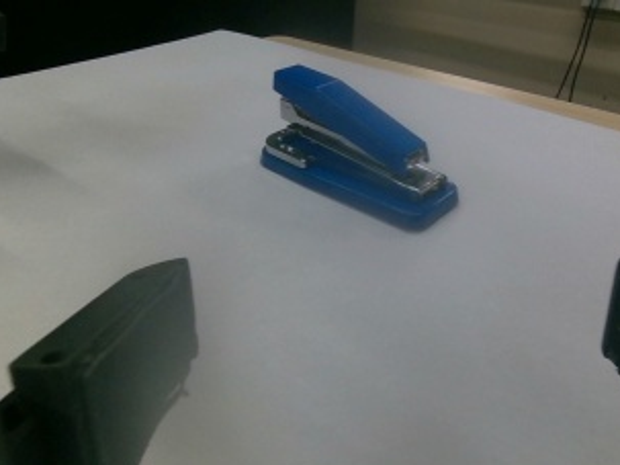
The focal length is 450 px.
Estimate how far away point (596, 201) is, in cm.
27.1
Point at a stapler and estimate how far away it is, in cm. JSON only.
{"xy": [342, 150], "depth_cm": 27.2}
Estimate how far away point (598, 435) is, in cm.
15.3
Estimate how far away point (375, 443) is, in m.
0.151
